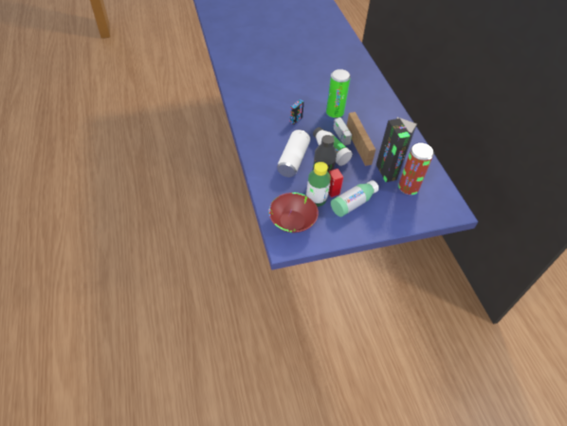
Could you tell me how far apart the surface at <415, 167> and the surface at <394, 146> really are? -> 7.0 cm
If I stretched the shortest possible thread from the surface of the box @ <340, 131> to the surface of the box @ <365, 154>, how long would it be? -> 1.0 cm
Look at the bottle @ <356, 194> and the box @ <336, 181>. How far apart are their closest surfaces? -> 1.8 cm
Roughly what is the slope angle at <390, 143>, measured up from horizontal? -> 90 deg
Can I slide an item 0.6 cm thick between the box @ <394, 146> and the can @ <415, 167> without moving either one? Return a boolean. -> true
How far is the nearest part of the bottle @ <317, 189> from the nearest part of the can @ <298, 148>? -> 5.5 cm
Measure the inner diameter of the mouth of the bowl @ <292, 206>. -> 11.2 cm
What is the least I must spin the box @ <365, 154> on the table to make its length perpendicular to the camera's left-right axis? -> 18 deg
